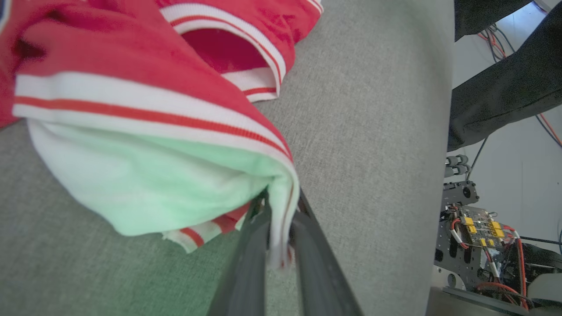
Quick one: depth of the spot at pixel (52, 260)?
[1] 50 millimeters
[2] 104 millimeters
[2] 104 millimeters

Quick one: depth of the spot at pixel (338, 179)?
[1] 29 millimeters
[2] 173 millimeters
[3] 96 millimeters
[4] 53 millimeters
[2] 173 millimeters

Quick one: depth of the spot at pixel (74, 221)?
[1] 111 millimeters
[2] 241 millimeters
[1] 111 millimeters

